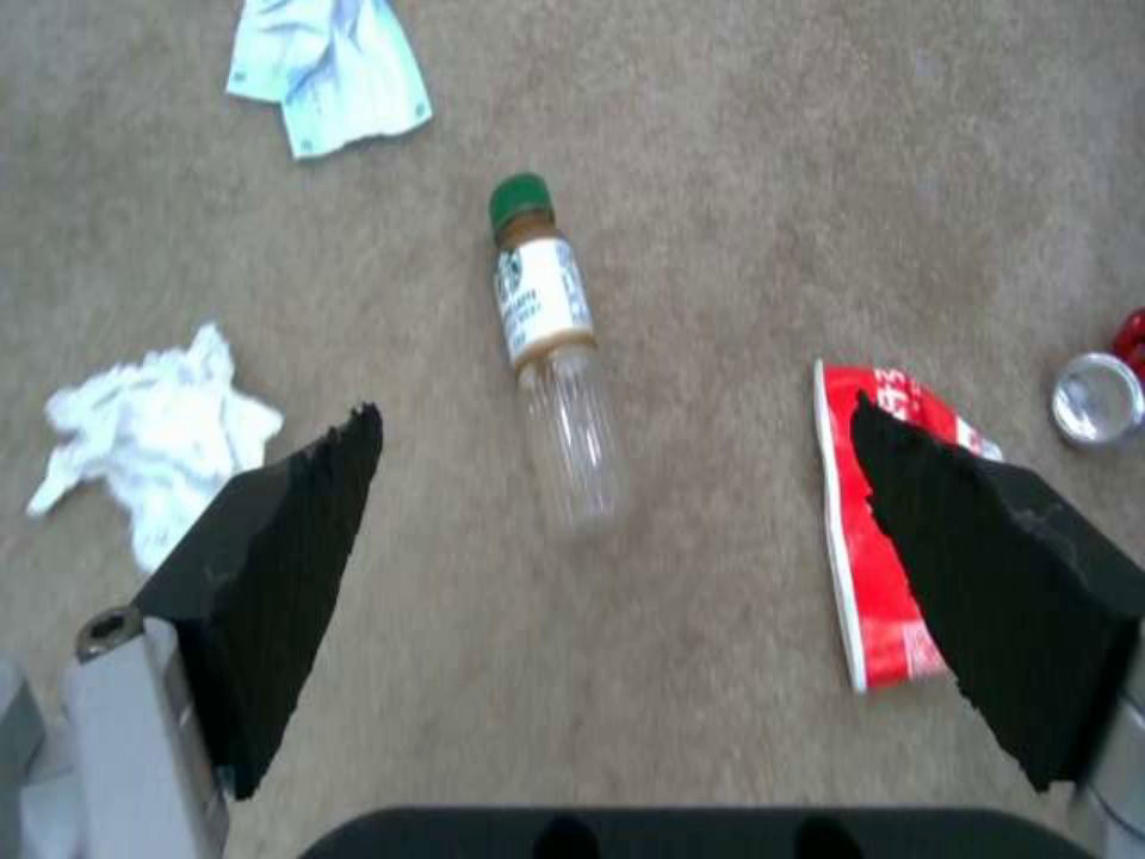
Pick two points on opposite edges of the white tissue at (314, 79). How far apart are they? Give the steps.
Physical size ≈ 12.1 cm
Edges: (228, 79), (421, 79)
Size in the image = 421 - 228 = 193 px
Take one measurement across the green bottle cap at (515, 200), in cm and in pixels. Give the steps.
Physical size ≈ 3.6 cm
Edges: (489, 211), (547, 187)
Size in the image = √((547 - 489)² + (211 - 187)²) = 63 px
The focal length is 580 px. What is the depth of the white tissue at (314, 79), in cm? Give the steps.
Distance = focal length · physical size / size in the image = 580 · 12.1 / 193 = 36.4 cm
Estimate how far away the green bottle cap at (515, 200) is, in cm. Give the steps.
Distance = focal length · physical size / size in the image = 580 · 3.6 / 63 = 33.1 cm
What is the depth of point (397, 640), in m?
0.317
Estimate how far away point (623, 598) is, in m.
0.350
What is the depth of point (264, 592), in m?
0.083
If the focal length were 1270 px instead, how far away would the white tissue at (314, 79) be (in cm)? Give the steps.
Distance = focal length · physical size / size in the image = 1270 · 12.1 / 193 = 79.6 cm
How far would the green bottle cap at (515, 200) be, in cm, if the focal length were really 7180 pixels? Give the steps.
Distance = focal length · physical size / size in the image = 7180 · 3.6 / 63 = 410.3 cm
